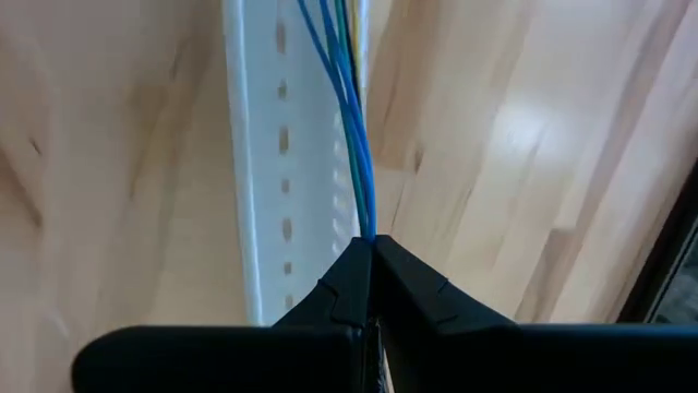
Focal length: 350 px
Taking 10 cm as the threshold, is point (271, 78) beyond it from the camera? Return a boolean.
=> true
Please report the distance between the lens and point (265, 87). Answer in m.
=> 0.173 m
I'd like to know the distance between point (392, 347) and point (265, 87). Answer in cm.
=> 13.7 cm
